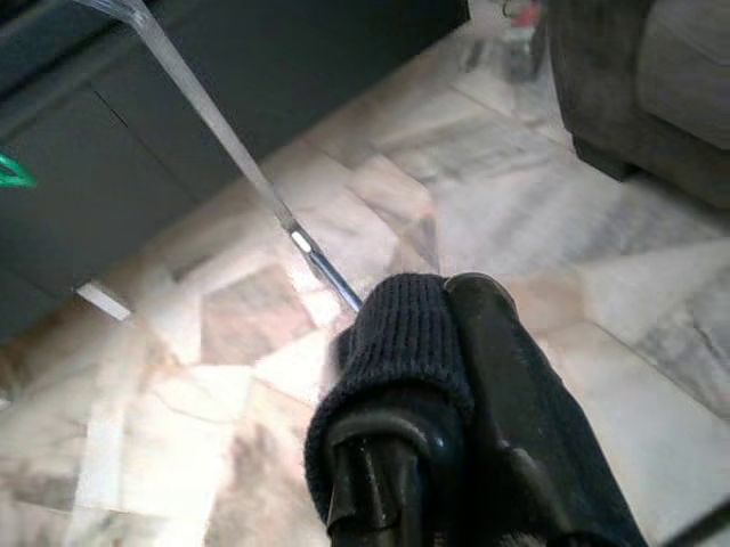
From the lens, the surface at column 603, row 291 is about 84 cm away.
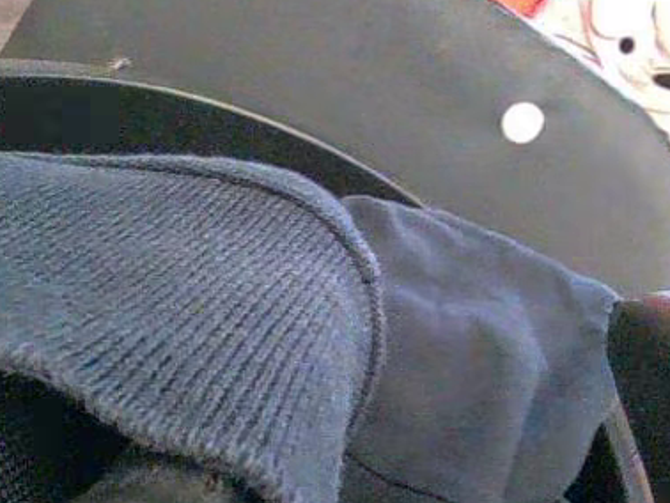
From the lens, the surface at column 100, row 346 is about 7 cm away.
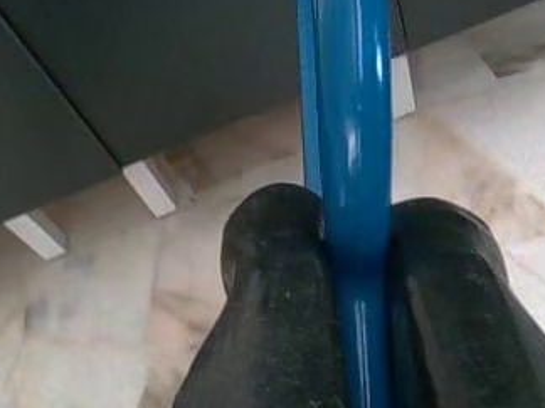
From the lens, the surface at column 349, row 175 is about 8 cm away.
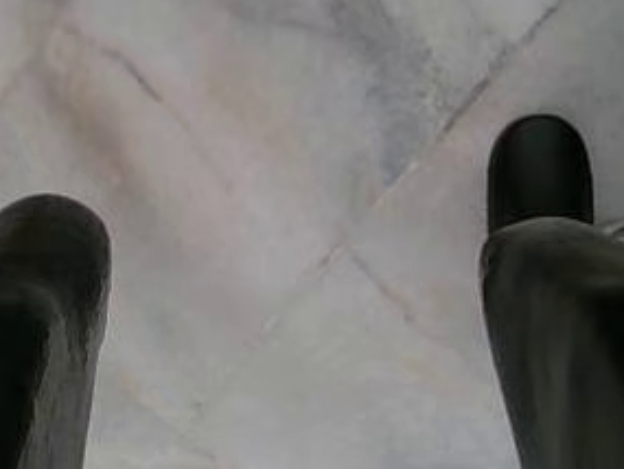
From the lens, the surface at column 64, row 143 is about 66 cm away.
